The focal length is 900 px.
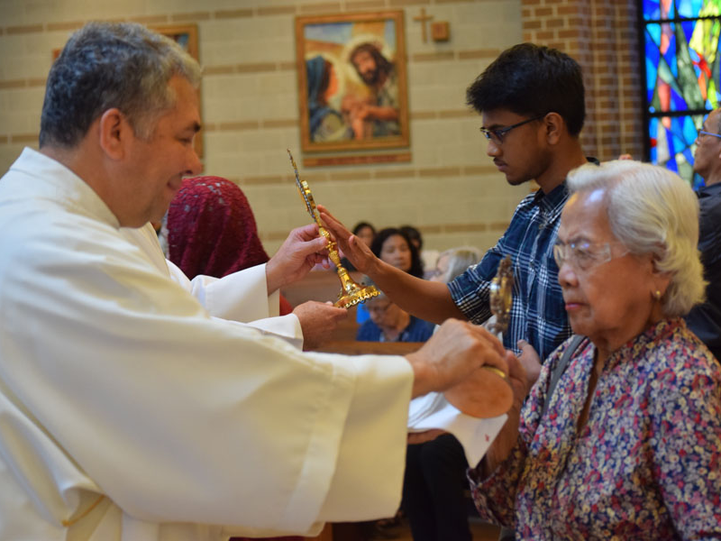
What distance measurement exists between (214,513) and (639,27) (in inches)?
334

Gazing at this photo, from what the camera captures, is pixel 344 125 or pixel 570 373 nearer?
pixel 570 373

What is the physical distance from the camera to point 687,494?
1.76m

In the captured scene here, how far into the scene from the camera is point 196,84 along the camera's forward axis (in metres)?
2.01

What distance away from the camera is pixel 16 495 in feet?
5.58

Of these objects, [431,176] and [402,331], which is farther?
[431,176]

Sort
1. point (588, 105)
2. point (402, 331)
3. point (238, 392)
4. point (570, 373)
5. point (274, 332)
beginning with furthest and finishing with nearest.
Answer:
point (588, 105), point (402, 331), point (274, 332), point (570, 373), point (238, 392)

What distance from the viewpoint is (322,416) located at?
1.69 metres

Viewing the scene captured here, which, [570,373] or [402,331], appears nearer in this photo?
[570,373]

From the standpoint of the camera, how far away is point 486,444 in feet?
6.14

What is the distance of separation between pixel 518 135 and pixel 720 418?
109cm

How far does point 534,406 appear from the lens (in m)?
2.16

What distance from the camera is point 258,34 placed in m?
9.60

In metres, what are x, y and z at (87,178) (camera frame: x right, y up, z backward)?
(-0.57, 0.19, -1.90)

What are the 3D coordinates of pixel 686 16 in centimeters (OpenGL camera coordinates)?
(329, 256, -905)

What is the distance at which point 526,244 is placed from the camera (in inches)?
102

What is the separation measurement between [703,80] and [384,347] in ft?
20.2

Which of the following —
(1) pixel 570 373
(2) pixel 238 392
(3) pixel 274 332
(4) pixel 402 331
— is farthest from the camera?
(4) pixel 402 331

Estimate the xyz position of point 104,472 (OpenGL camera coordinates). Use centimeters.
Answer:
(-47, -37, -166)

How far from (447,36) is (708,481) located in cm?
801

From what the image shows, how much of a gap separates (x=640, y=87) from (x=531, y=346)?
24.2 ft

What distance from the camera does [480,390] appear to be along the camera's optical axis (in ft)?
6.09

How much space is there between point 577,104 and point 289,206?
23.4 ft
